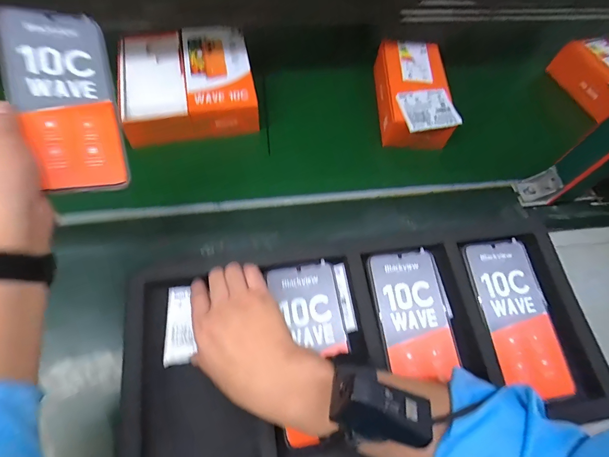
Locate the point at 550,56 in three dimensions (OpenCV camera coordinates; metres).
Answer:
(0.502, -0.350, 0.699)

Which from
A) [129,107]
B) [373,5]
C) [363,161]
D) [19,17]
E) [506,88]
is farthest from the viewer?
[373,5]

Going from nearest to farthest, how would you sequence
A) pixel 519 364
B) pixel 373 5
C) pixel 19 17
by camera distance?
pixel 19 17, pixel 519 364, pixel 373 5

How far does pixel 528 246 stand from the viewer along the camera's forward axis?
41.7cm

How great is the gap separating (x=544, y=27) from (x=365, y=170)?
0.513m

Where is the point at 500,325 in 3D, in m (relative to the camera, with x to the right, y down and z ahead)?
(0.214, 0.106, 0.375)

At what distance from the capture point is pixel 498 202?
0.509m

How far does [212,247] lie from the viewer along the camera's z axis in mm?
450

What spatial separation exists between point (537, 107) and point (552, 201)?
0.375 m

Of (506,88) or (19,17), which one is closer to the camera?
(19,17)

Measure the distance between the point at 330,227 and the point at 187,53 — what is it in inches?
14.24

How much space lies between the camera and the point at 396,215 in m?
0.481

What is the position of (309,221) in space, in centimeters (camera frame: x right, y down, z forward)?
(0.8, -1.0, 47.1)

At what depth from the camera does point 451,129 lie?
0.514m

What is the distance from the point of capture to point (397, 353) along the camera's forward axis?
35.6 cm

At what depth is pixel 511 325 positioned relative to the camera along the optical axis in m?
0.375

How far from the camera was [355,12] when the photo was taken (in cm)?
132.6

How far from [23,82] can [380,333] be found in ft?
1.328

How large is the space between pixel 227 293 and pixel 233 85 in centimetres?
34.6

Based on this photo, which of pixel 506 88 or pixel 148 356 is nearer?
pixel 148 356

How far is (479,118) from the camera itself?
39.40 inches

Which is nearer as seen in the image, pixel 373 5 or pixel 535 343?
pixel 535 343

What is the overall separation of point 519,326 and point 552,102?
574mm
